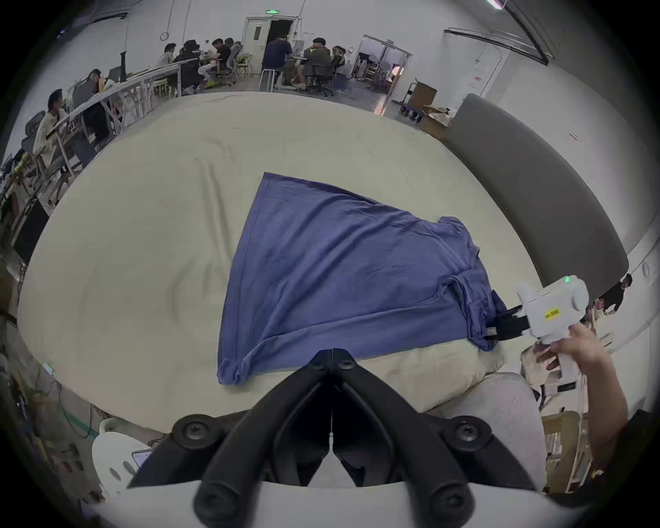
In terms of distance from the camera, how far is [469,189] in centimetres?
74.5

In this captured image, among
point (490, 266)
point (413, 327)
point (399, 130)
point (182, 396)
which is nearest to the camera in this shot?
point (182, 396)

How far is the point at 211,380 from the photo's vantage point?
185 mm

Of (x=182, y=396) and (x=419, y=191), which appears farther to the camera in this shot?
(x=419, y=191)

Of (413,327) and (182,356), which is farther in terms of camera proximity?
(413,327)

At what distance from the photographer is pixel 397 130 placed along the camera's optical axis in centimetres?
92.1

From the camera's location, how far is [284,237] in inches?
12.44

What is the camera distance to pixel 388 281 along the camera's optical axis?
0.323 m

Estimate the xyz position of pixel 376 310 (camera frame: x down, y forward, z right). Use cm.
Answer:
(7.0, 28.8, 7.1)

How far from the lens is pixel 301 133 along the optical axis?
1.821 feet

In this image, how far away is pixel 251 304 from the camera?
24.5cm

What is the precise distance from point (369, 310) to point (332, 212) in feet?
0.673

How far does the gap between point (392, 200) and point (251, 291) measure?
391 mm

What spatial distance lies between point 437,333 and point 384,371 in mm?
125

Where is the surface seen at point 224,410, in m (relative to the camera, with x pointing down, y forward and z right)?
(0.176, 0.170, -0.127)

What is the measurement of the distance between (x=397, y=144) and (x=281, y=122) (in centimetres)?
50.6

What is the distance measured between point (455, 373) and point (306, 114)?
99.5cm

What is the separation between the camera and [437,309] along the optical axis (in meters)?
0.315

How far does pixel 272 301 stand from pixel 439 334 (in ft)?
0.922

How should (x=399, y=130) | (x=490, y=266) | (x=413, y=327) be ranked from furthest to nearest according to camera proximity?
(x=399, y=130) → (x=490, y=266) → (x=413, y=327)

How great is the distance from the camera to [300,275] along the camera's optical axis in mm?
286

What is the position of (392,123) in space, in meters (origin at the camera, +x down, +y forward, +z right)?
(-0.882, 0.983, 0.391)

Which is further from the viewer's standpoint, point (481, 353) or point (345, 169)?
point (345, 169)
